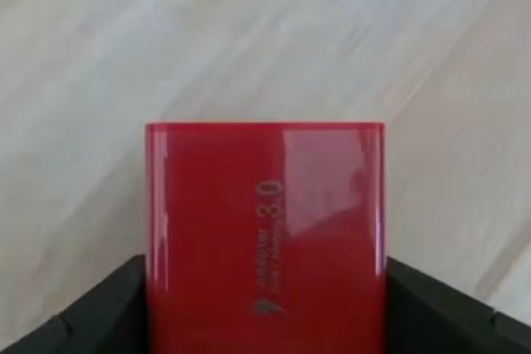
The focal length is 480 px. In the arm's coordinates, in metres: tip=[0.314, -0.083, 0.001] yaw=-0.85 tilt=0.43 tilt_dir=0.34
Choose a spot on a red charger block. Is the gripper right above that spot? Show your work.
Red charger block: at (264, 255)
Where the gripper would land: (256, 269)
Offset right in the image ≈ -0.005 m
Offset up in the image ≈ 0.005 m
Image right, in the arm's axes = (cos(yaw), sin(yaw)) = (cos(-0.85), sin(-0.85)) = (0.660, -0.751)
Image up, in the arm's axes = (-sin(yaw), cos(yaw)) = (0.751, 0.660)
Move = offset right × image right + offset up × image up = -0.005 × (0.660, -0.751) + 0.005 × (0.751, 0.660) = (0.000, 0.007) m
Goal = tip + move = (0.314, -0.083) + (0.000, 0.007) = (0.314, -0.076) m
Distance to move = √(0.000² + 0.007²) = 0.007 m
Lined up (within 0.02 m)? 0.007 < 0.02, so yes
